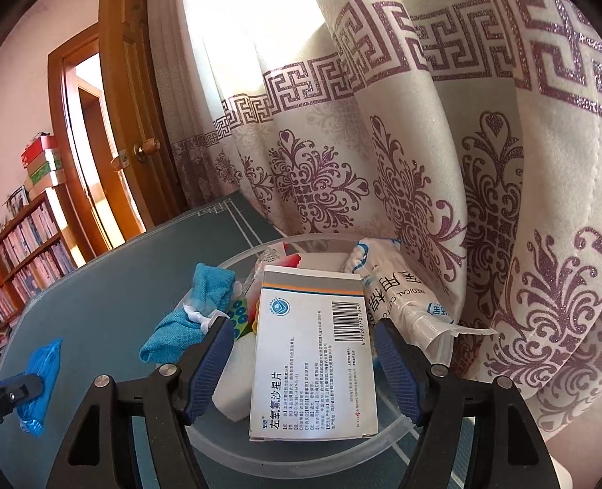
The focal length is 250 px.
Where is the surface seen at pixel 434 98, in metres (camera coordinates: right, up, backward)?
(0.061, 0.068, -0.087)

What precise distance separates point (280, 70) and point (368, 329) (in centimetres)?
24.2

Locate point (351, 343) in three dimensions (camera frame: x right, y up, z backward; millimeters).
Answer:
(26, -51, -117)

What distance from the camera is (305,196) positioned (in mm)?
272

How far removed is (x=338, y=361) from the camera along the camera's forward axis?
111 millimetres

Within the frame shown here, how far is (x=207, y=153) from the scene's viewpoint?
2.904ft

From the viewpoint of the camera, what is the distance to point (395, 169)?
0.155 metres

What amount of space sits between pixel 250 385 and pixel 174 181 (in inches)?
37.61

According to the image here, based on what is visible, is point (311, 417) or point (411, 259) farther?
point (411, 259)

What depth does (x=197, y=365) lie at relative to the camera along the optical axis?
0.074 meters

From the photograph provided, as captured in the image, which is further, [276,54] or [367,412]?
[276,54]

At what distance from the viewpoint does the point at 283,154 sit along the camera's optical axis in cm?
25.8

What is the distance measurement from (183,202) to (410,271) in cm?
98.3

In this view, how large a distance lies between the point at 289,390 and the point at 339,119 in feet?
0.757

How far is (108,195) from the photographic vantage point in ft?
4.776

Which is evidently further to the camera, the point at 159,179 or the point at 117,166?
the point at 159,179

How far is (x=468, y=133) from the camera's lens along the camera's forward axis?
111 mm
